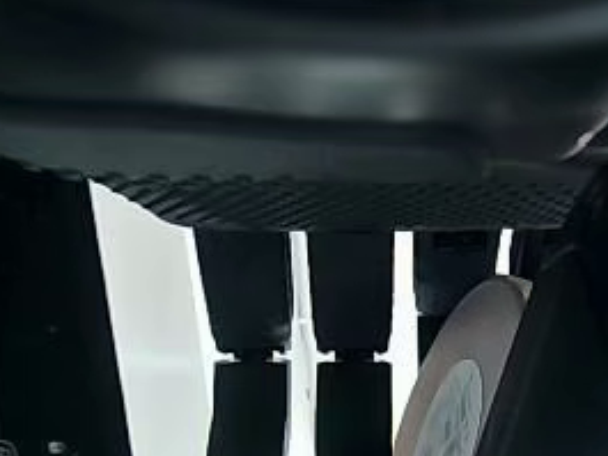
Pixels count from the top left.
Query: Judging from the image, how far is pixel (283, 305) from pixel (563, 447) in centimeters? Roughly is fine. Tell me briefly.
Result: Just about 9 centimetres.
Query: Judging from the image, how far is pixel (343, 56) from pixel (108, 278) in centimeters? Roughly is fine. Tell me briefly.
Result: Just about 31 centimetres.
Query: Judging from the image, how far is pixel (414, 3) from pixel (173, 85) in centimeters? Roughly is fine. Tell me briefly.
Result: Just about 2 centimetres.
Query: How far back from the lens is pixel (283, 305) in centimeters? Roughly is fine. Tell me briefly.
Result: 15 centimetres or so.
